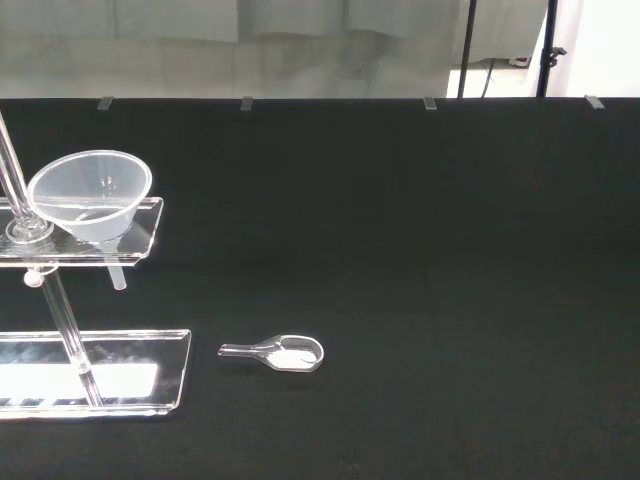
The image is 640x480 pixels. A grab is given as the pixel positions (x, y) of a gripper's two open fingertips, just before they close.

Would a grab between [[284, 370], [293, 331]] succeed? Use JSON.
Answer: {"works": true}

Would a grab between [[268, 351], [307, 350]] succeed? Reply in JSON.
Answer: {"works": false, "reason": "too_narrow"}

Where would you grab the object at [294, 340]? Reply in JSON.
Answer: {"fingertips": [[287, 368], [291, 333]]}

